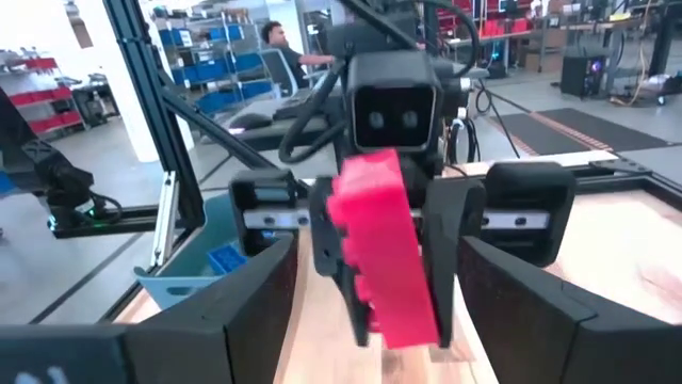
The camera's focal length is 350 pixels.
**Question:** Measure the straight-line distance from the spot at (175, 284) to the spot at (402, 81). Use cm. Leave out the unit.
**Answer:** 29.5

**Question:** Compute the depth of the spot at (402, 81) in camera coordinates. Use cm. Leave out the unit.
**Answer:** 17.2

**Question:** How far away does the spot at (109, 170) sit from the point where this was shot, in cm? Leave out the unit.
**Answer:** 404.1

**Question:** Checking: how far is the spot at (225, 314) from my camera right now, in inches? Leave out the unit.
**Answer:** 2.4

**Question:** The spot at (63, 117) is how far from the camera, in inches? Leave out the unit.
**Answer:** 190.2

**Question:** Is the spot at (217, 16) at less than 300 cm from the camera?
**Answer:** No

